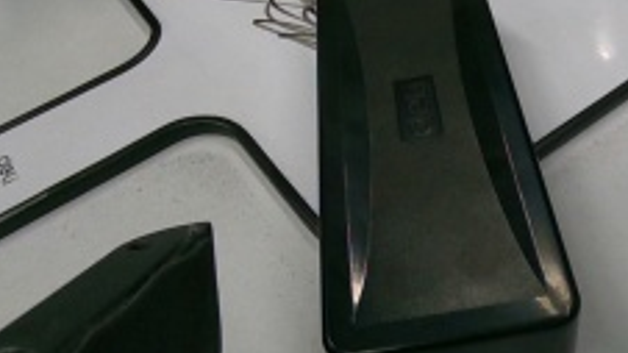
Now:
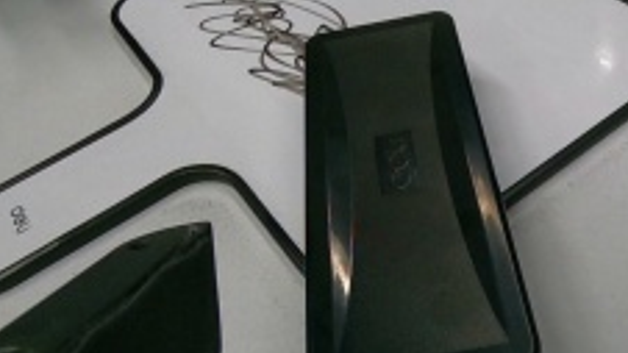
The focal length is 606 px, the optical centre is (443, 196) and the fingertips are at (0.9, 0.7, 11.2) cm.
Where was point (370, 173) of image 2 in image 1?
[389, 120]
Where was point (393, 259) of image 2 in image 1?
[415, 208]
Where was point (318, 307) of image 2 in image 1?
[334, 256]
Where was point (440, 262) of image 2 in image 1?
[467, 211]
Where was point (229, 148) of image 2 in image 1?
[232, 99]
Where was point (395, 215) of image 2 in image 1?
[417, 163]
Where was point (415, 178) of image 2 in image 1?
[437, 125]
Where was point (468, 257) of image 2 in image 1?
[498, 206]
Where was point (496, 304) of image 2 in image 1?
[530, 256]
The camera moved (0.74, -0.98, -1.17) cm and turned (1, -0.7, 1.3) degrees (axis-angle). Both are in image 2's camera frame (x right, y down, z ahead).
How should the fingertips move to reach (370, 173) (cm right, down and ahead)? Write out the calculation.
In image 1: (389, 120)
Lens distortion: small
With the camera's turn undone = (389, 120) rotated by (-1, 0.7, -1.3) degrees = (395, 132)
Parallax in y = 132 - 173 = -41 px
Pixels from centre = 132 - 196 = -64 px
Depth = (focal length * move down - pixels from centre * move ahead) / parallax = (606 * (-0.98) - (-64) * (-1.17)) / (-41) = (-593.88 - 74.88) / (-41) = -668.76 / (-41) = 16.3 cm
Right of the camera = (x - centre x) * depth / focal length = (370 - 443) * 16.3 / 606 = -2.0 cm
Down from the camera = (y - centre y) * depth / focal length = (173 - 196) * 16.3 / 606 = -0.6 cm
Offset = (right, down, depth) - fingertips = (-2.0, -0.6, 16.3) - (0.9, 0.7, 11.2) = (-2.9, -1.3, 5.1) cm
Would closing now pinch that exact spot? no
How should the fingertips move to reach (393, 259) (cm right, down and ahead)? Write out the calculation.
In image 1: (415, 208)
Lens distortion: small
With the camera's turn undone = (415, 208) rotated by (-1, 0.7, -1.3) degrees = (423, 219)
Parallax in y = 219 - 259 = -40 px
Pixels from centre = 219 - 196 = 23 px
Depth = (focal length * move down - pixels from centre * move ahead) / parallax = (606 * (-0.98) - 23 * (-1.17)) / (-40) = (-593.88 - (-26.91)) / (-40) = -566.97 / (-40) = 14.2 cm
Right of the camera = (x - centre x) * depth / focal length = (393 - 443) * 14.2 / 606 = -1.2 cm
Down from the camera = (y - centre y) * depth / focal length = (259 - 196) * 14.2 / 606 = 1.5 cm
Offset = (right, down, depth) - fingertips = (-1.2, 1.5, 14.2) - (0.9, 0.7, 11.2) = (-2.1, 0.8, 3.0) cm
Would closing now pinch that exact spot? no
